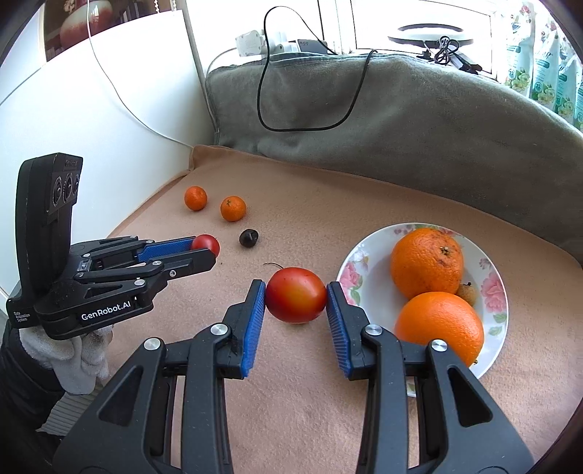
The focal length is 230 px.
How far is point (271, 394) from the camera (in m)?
0.151
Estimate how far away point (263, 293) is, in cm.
11.8
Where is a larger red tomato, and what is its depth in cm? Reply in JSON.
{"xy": [294, 292], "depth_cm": 11.0}
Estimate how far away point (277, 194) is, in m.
0.347
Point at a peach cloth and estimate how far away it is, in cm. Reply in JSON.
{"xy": [296, 415], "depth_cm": 13.6}
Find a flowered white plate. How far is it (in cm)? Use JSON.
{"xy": [365, 279], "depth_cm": 20.5}
